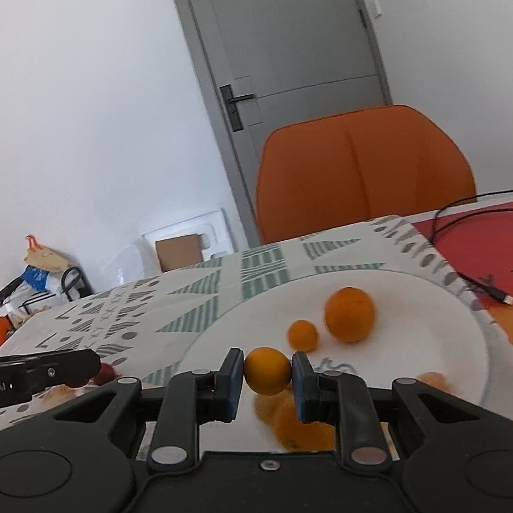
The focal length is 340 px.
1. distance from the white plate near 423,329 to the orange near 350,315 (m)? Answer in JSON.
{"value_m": 0.054}
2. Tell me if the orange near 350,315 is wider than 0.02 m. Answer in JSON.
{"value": true}
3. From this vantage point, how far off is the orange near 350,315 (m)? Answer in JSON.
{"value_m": 0.239}
